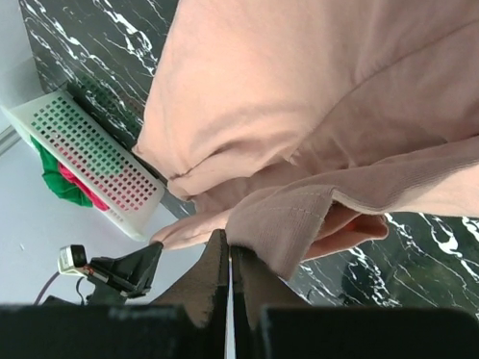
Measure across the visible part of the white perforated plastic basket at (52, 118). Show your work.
Actual size: about 29.1 cm
Edge pixels: (30, 102), (149, 215)
Size in the image = sqrt((149 - 30)^2 + (215 - 102)^2) = 164 px
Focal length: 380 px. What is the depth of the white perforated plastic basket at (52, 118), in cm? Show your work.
Distance from the camera = focal length * actual size / size in the image = 380 * 29.1 / 164 = 67.4 cm
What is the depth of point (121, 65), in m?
0.464
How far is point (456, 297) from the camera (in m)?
0.363
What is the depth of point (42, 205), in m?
0.855
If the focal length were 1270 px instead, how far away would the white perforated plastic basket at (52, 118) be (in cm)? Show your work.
Distance from the camera = focal length * actual size / size in the image = 1270 * 29.1 / 164 = 225.3 cm
